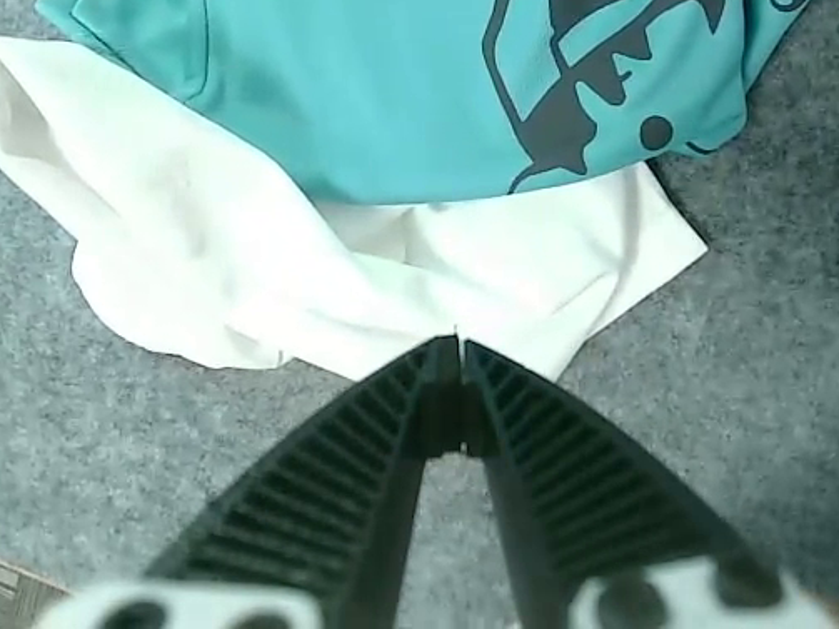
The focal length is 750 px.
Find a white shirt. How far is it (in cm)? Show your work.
Position in the image: (221, 277)
Opposite edges: (8, 178), (629, 307)
Apparent span = √((629 - 8)² + (307 - 178)²) = 634 px
Actual span ≈ 17.6 cm
Depth = focal length · actual span / apparent span = 750 · 17.6 / 634 = 20.8 cm
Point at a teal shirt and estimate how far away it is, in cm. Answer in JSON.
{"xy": [472, 12], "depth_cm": 21.3}
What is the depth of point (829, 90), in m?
0.233
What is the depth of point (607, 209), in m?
0.226
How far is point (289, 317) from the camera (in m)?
0.215
